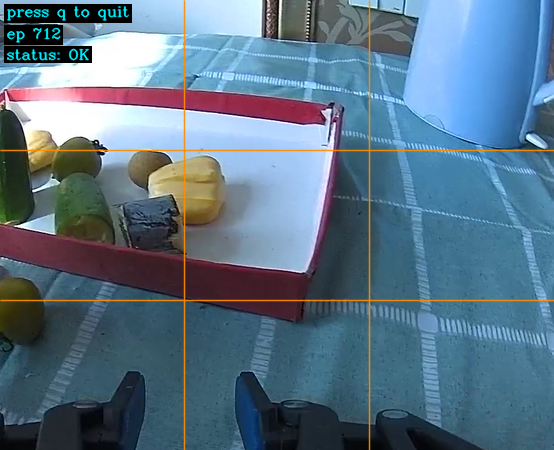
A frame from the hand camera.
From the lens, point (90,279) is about 0.24 meters away.
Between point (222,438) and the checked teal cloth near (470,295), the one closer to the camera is point (222,438).
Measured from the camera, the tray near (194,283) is 0.23 meters away.
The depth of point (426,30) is 0.43 meters.
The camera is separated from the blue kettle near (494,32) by 0.37 meters.
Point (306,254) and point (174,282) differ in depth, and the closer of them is point (174,282).
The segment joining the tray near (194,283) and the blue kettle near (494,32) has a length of 0.36 meters.
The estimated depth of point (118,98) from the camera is 0.38 meters.
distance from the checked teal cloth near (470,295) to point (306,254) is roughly 0.11 meters
